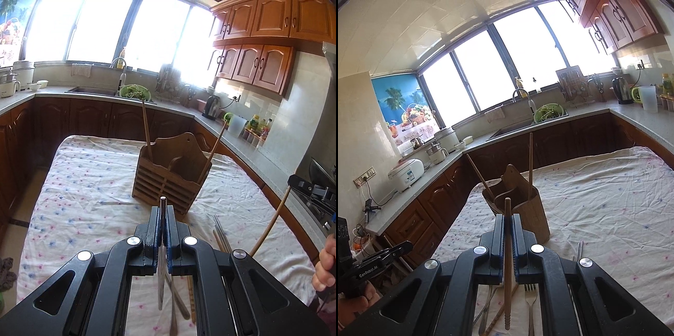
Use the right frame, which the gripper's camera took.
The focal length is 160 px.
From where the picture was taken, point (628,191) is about 0.338 m away.
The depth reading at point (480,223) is 0.494 m.
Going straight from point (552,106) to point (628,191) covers 1.264 m.
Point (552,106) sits 1.413 m from the camera.
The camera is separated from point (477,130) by 2.036 m.
